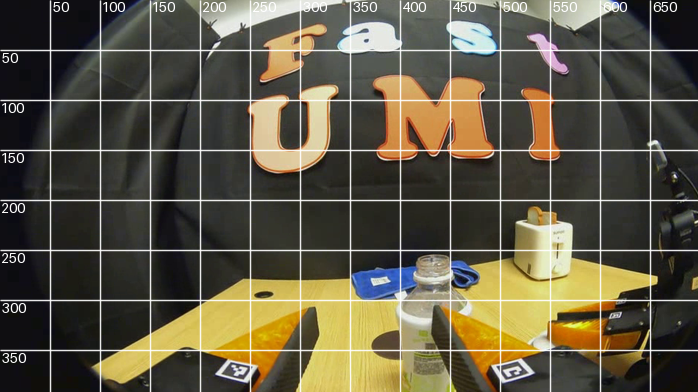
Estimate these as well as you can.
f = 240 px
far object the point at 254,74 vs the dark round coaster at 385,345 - the point at 254,74
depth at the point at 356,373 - 24.5 cm
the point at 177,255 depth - 68.6 cm
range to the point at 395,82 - 67.0 cm
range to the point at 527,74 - 57.6 cm
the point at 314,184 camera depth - 68.7 cm
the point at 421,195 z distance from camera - 65.0 cm
